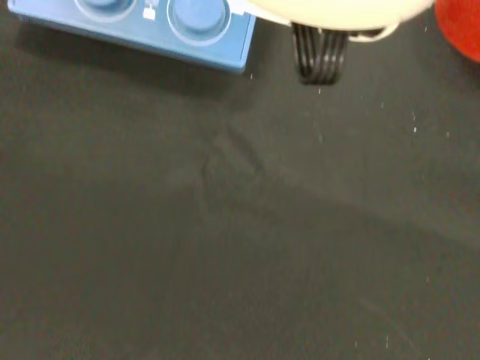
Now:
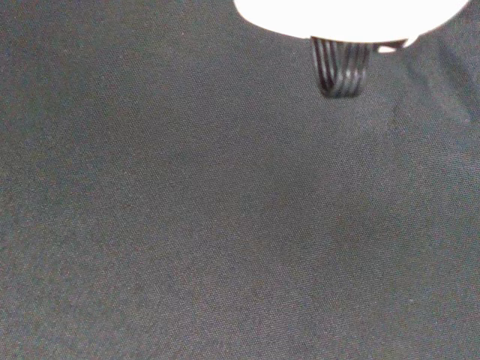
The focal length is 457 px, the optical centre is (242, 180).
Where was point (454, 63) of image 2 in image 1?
[240, 138]
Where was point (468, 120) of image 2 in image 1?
[254, 172]
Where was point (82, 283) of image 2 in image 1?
out of view
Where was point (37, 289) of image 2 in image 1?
out of view
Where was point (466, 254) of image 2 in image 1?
[265, 260]
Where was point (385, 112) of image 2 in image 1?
[197, 173]
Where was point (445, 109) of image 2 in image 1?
[238, 167]
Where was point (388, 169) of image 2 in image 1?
[203, 209]
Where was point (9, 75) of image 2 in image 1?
out of view
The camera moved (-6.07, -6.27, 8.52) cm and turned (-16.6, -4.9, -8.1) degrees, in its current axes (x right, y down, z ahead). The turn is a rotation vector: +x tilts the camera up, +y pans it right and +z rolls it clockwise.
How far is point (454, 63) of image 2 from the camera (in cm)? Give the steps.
Same point in image 1: (240, 138)
Lens distortion: small
With the camera's turn undone = (240, 138) rotated by (16.6, 4.9, 8.1) degrees = (297, 0)
Parallax in x = 297 - 454 = -157 px
Pixels from centre = 297 - 242 = 55 px
Depth = (focal length · move right - pixels from centre · move ahead) / parallax = (457 · (-6.07) - 55 · 8.52) / (-157) = (-2773.99 - 468.6) / (-157) = -3242.59 / (-157) = 20.7 cm
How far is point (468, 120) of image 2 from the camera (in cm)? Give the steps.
Same point in image 1: (254, 172)
Lens distortion: small
With the camera's turn undone = (254, 172) rotated by (16.6, 4.9, 8.1) degrees = (306, 40)
Parallax in x = 306 - 468 = -162 px
Pixels from centre = 306 - 242 = 64 px
Depth = (focal length · move right - pixels from centre · move ahead) / parallax = (457 · (-6.07) - 64 · 8.52) / (-162) = (-2773.99 - 545.28) / (-162) = -3319.27 / (-162) = 20.5 cm
